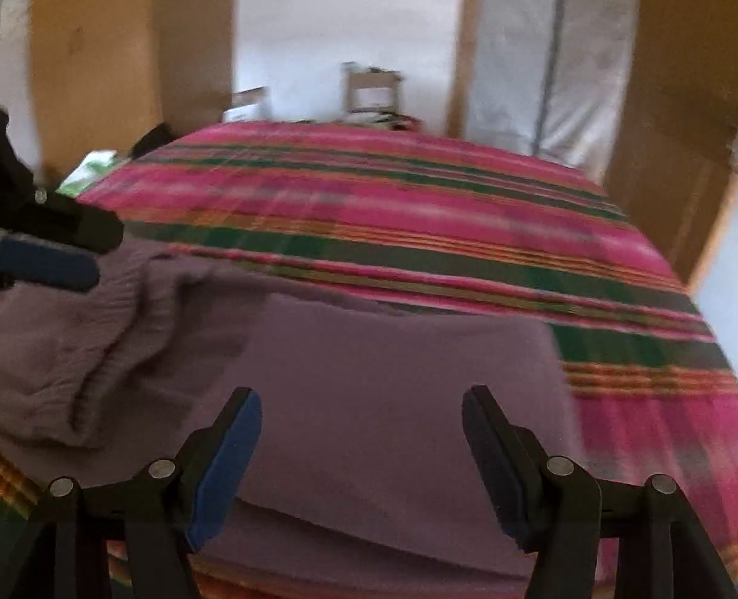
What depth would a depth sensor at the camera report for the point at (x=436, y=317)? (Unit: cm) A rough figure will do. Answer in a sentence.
That's 20 cm.
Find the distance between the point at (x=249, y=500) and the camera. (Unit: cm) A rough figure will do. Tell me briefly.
13 cm, roughly.
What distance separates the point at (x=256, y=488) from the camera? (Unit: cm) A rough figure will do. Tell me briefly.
Approximately 14 cm.
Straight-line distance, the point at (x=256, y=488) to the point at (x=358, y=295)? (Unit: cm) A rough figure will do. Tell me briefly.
Roughly 15 cm in a straight line.
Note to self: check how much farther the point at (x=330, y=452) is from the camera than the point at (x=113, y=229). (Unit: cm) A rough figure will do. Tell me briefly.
About 4 cm.
